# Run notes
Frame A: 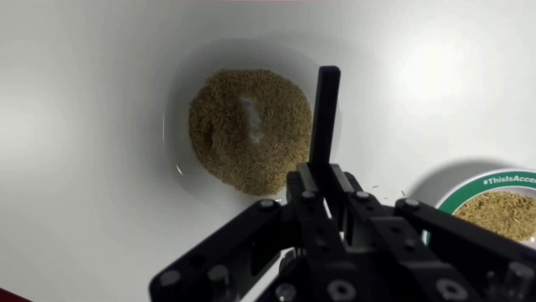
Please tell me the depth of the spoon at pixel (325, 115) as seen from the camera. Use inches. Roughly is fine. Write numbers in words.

Six inches.

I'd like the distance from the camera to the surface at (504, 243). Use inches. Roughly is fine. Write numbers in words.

Four inches.

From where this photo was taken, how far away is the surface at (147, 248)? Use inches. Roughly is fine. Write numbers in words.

Eighteen inches.

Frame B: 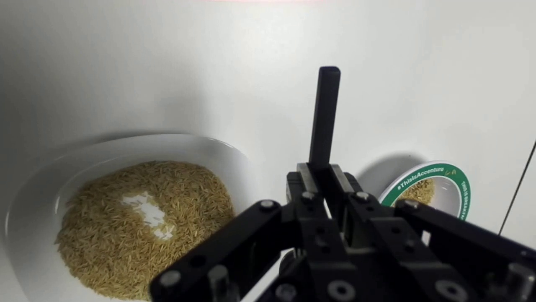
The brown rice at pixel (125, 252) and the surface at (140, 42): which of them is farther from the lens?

The brown rice at pixel (125, 252).

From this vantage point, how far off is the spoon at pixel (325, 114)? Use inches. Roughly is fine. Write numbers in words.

Six inches.

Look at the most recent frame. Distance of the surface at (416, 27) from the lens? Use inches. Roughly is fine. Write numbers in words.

Thirteen inches.

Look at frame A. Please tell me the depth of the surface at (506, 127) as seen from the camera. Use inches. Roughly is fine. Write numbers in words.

Fourteen inches.

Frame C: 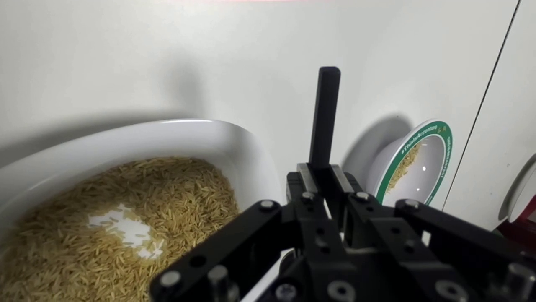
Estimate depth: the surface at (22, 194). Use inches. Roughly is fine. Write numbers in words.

Six inches.

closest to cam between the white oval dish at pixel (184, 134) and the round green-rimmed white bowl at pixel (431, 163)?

The white oval dish.

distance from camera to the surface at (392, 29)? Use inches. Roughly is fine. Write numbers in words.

Twelve inches.

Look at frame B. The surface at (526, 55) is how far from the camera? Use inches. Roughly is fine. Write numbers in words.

Sixteen inches.

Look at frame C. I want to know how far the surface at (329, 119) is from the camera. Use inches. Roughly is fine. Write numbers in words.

Six inches.

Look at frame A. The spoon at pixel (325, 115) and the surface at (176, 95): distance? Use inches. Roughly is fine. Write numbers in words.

Eleven inches.

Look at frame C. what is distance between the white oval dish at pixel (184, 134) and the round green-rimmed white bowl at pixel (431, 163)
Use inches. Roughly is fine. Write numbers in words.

Fourteen inches.

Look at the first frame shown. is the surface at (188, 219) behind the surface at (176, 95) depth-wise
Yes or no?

Yes.

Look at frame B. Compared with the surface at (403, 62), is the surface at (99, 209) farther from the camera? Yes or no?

No.

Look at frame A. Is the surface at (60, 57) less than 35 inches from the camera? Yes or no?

Yes.

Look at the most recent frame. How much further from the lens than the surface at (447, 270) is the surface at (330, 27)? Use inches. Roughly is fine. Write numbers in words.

Seven inches.

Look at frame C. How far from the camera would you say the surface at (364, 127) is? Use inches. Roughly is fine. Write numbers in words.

Fourteen inches.

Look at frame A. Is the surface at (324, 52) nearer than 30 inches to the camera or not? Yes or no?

Yes.

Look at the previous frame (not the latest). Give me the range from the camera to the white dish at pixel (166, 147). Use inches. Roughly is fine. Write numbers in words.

Eleven inches.

